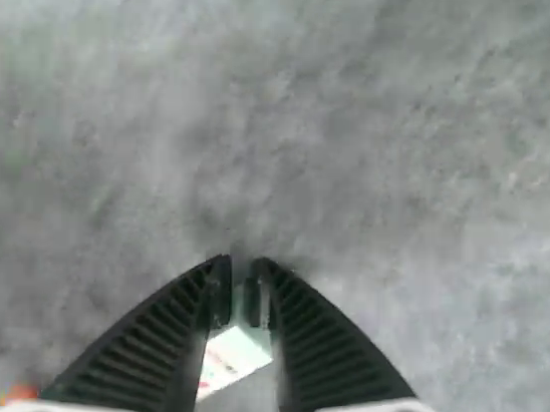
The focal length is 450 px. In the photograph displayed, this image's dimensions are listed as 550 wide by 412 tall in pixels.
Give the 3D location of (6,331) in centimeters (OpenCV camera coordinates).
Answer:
(-8.7, 4.1, 14.8)

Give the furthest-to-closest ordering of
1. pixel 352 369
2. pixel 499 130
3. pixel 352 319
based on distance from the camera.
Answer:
pixel 352 319 → pixel 499 130 → pixel 352 369

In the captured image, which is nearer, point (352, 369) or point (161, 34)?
point (352, 369)

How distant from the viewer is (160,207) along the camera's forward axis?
12.8cm

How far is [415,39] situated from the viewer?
0.351 feet

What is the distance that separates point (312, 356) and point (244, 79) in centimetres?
6.8

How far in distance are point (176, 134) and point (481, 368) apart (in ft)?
0.356

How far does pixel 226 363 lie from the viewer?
0.416 ft

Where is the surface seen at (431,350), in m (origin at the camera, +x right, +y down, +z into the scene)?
(0.045, 0.042, 0.132)

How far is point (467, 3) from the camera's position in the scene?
0.339 ft

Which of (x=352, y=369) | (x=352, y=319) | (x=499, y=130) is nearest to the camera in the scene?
(x=352, y=369)

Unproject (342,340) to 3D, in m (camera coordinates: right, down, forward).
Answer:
(0.015, 0.029, 0.098)

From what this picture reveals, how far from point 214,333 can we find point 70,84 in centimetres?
7.7

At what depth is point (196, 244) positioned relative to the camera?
0.130 metres

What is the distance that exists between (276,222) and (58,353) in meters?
0.086

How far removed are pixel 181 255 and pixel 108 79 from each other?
5.2cm

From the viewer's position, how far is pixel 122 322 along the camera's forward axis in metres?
0.101

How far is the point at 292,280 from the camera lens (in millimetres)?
115

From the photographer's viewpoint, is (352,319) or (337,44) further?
(352,319)

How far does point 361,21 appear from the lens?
0.351 feet

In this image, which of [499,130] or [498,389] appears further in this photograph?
[498,389]

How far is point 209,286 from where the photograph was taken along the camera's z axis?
11.3cm

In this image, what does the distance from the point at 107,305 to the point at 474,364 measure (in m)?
0.110
